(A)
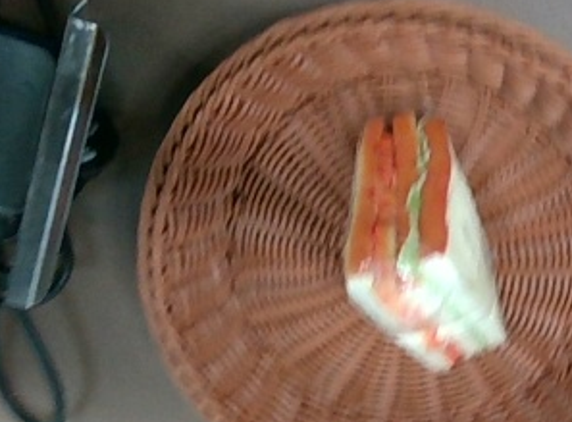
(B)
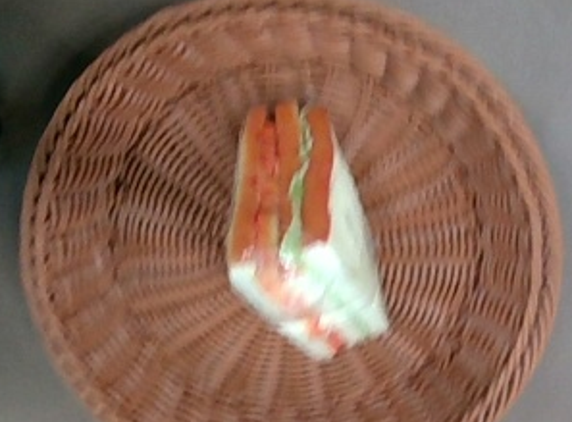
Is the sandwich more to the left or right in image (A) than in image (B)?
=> Right.
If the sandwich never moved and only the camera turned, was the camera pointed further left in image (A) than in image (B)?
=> Yes.
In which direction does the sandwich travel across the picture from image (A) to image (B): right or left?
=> Left.
